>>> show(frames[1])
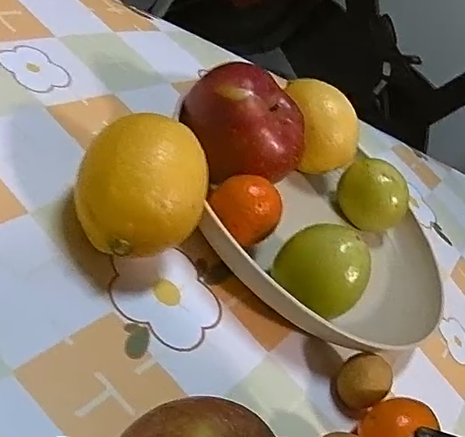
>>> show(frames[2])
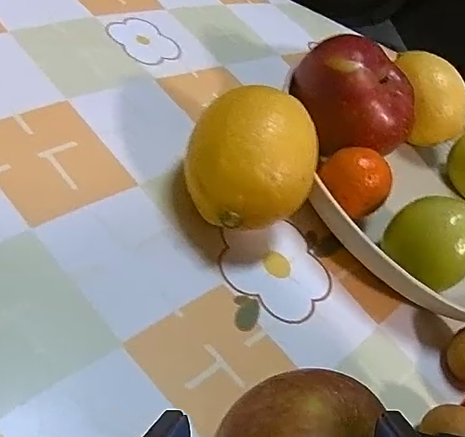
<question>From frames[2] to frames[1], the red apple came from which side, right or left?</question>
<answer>Right.</answer>
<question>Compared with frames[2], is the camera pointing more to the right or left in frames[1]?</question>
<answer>Right.</answer>
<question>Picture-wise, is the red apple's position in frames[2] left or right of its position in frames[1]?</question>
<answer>Right.</answer>
